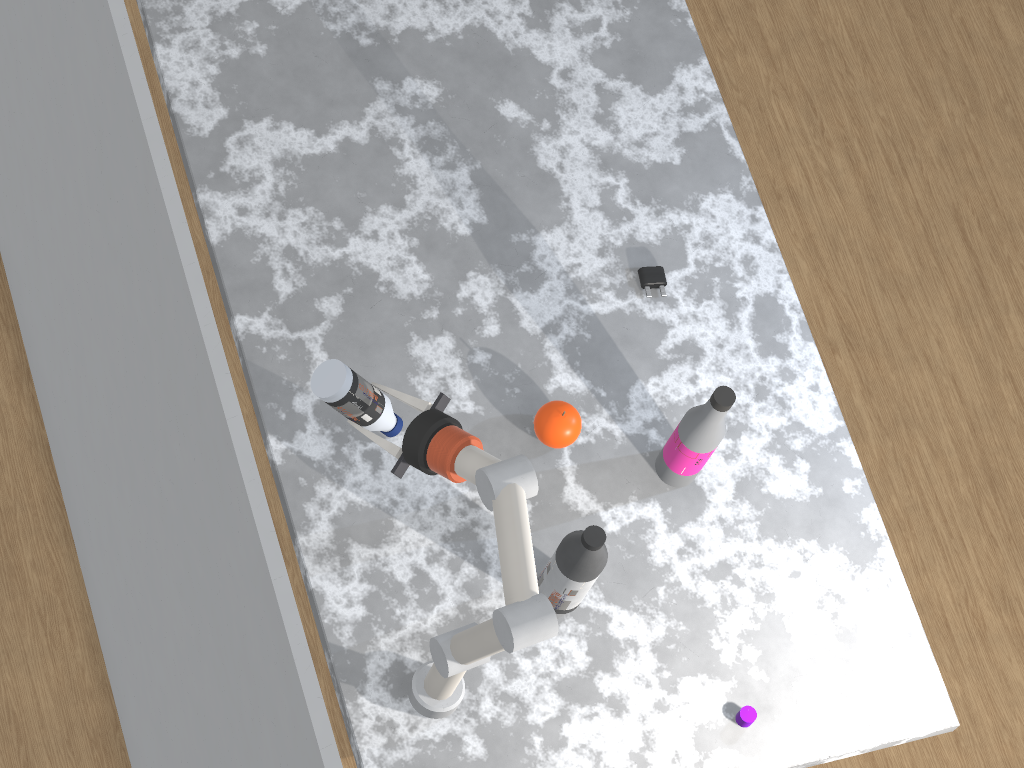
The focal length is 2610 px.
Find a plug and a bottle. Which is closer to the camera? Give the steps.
Plug: at (652, 279), depth: about 369.9 cm
Bottle: at (574, 568), depth: about 333.7 cm
Depths: 333.7 < 369.9
Closer to the camera: bottle
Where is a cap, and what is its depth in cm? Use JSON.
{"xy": [746, 716], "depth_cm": 343.4}
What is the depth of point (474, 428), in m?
3.553
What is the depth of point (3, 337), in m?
4.416
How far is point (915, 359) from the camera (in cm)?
480.2
